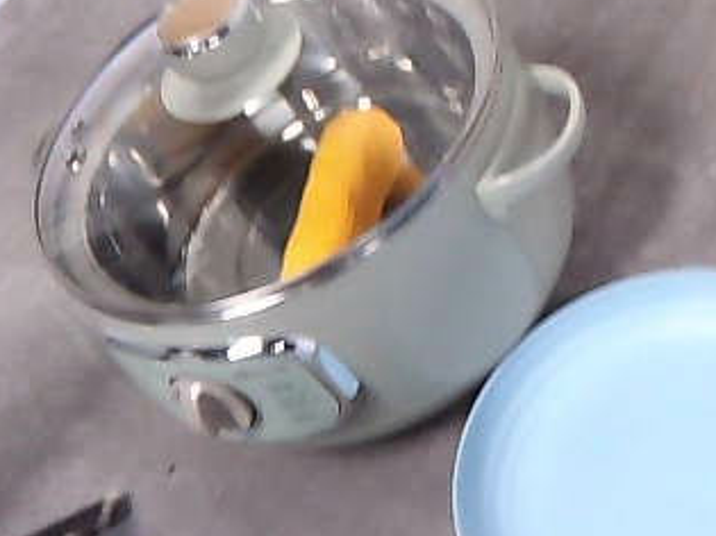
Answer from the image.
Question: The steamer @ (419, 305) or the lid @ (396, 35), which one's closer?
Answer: The steamer

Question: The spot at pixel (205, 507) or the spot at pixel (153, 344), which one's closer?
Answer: The spot at pixel (153, 344)

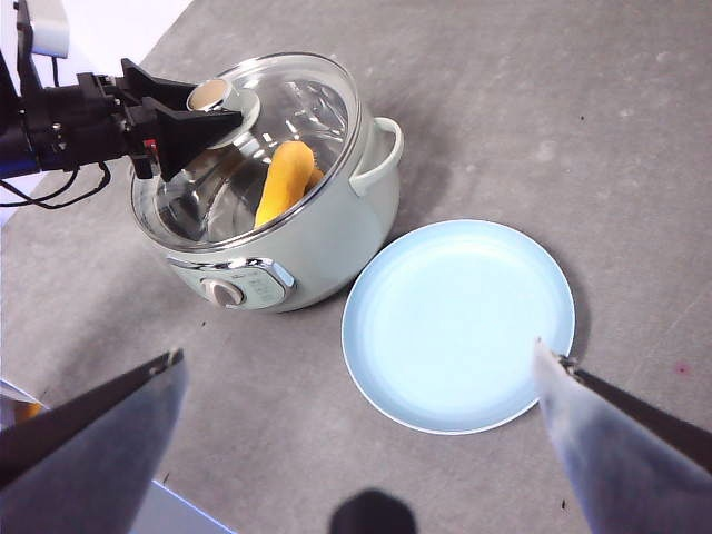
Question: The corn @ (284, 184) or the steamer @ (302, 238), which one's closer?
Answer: The steamer

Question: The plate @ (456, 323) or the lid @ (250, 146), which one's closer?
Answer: The plate

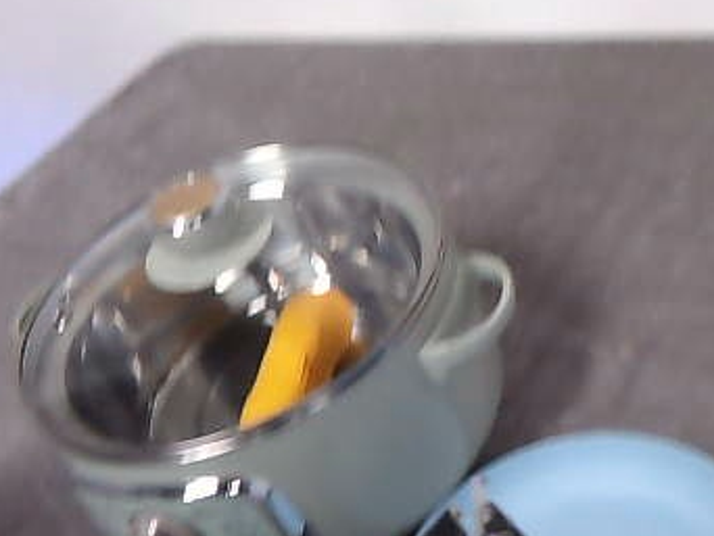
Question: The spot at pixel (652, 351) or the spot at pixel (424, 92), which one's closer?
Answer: The spot at pixel (652, 351)

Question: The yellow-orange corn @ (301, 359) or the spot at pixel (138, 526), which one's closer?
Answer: The spot at pixel (138, 526)

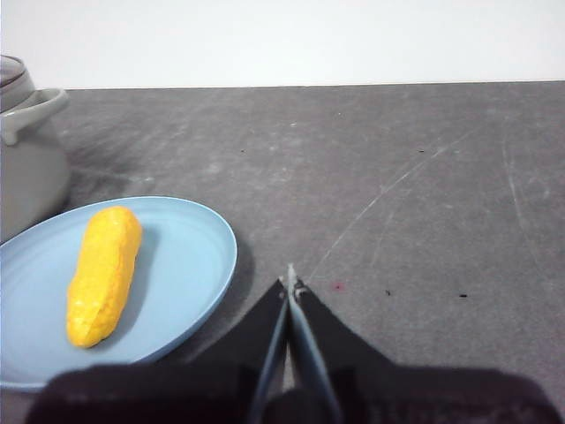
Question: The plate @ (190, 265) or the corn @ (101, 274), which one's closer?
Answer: The corn

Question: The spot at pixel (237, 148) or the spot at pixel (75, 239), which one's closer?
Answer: The spot at pixel (75, 239)

